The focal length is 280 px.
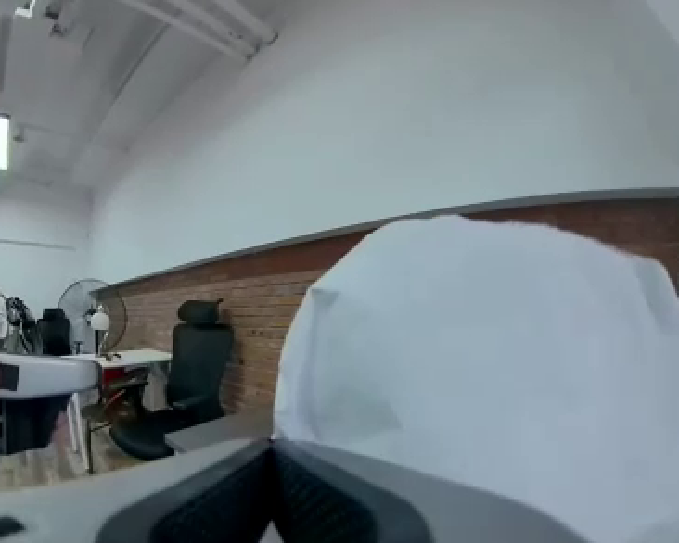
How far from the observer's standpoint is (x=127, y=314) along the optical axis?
2.507 meters

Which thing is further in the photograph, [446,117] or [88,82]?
[88,82]

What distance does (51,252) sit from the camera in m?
2.750

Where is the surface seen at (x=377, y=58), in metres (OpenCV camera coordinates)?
(0.207, -0.965, 1.155)

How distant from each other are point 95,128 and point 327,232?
3.212 metres

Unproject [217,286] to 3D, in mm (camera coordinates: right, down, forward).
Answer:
(-802, 89, 1735)

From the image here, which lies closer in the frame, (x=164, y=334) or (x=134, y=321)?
(x=164, y=334)

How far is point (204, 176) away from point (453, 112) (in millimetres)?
1494

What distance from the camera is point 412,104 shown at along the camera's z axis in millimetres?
1061

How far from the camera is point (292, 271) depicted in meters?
1.445

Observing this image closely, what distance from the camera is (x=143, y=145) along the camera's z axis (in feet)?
7.857

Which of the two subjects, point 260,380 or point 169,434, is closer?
point 169,434

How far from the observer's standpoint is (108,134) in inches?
92.33

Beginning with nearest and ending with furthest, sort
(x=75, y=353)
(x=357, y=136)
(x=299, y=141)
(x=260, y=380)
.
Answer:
(x=357, y=136), (x=299, y=141), (x=260, y=380), (x=75, y=353)

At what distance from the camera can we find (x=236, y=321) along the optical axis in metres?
1.611

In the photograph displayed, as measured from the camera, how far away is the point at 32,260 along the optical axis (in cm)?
250.8

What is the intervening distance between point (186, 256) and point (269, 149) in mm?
930

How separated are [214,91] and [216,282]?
1.437 m

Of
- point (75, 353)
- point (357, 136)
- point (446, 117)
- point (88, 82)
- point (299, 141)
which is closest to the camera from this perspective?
point (446, 117)

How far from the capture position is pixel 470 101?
3.130 ft

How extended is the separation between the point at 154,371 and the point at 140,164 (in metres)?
2.125

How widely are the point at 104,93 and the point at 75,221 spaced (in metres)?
2.318

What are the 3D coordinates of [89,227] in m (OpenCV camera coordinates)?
(-3.775, -0.819, 3.276)
